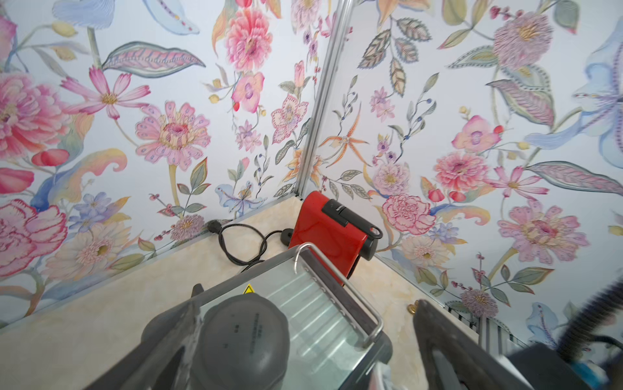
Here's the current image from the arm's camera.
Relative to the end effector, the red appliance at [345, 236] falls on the right.
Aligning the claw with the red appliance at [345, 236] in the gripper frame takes 86 millimetres to the right and 235 millimetres down.
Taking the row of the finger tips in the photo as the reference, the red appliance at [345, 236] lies above it.
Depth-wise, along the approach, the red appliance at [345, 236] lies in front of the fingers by 351 millimetres.
